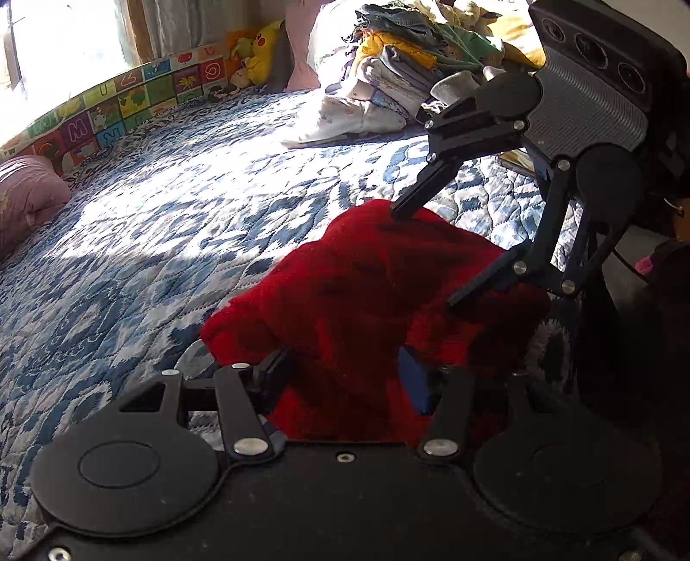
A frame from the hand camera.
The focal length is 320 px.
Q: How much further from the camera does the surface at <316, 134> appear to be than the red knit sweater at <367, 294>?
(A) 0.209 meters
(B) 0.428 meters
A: (B)
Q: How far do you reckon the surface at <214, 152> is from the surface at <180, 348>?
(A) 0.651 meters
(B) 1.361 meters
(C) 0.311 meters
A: (A)
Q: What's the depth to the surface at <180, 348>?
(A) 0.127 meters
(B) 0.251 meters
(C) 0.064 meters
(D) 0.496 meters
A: (B)
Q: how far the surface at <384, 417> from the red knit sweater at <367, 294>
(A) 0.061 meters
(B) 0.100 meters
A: (A)
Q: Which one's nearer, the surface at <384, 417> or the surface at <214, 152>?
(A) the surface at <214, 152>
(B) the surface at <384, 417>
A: (B)
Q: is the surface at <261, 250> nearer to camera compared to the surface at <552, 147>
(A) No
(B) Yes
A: (A)
